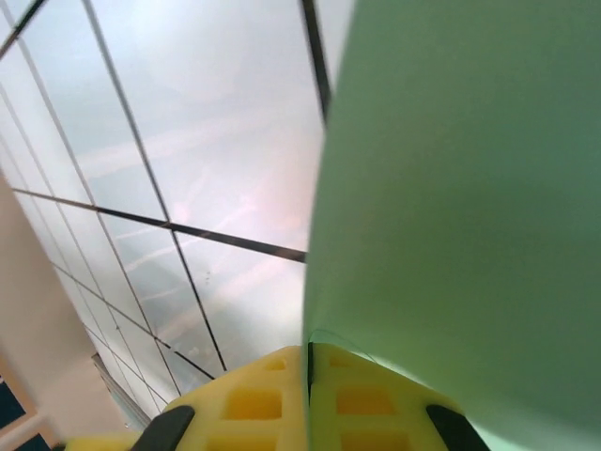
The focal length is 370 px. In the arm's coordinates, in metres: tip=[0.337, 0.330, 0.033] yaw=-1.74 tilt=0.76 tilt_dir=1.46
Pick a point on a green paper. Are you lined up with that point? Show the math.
Green paper: at (454, 272)
Spot straight below the gripper: (348, 331)
Error right in the image ≈ 0.024 m
Error up in the image ≈ 0.031 m
Image right, in the arm's axes = (cos(yaw), sin(yaw)) = (cos(-1.74), sin(-1.74)) = (-0.168, -0.986)
Image up, in the arm's axes = (-sin(yaw), cos(yaw)) = (0.986, -0.168)
Move = error right × image right + error up × image up = 0.024 × (-0.168, -0.986) + 0.031 × (0.986, -0.168) = (0.027, -0.029) m
New position = tip + move = (0.337, 0.330) + (0.027, -0.029) = (0.364, 0.301) m
Distance to move = √(0.027² + (-0.029)²) = 0.040 m
Lined up (within 0.02 m)? 0.040 ≥ 0.02, so no
